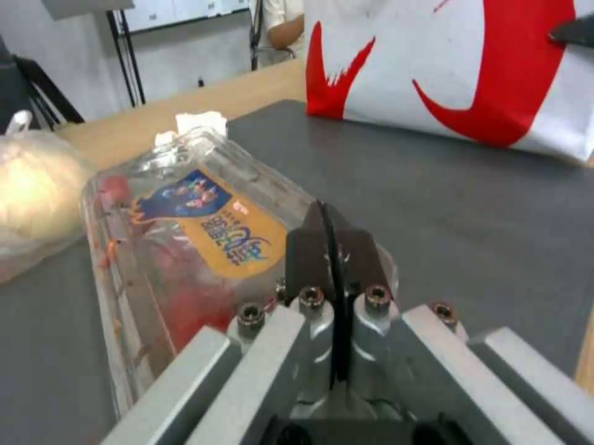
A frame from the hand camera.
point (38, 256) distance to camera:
19.9 cm.
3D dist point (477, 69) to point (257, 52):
194.2 cm.
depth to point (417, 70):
26.4 cm.
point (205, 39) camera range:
266.8 cm.
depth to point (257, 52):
198.2 cm.
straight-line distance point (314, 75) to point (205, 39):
268.3 cm.
